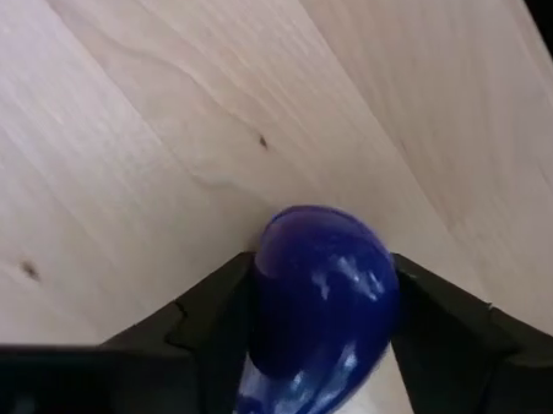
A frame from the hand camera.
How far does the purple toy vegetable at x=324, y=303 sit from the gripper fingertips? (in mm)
29
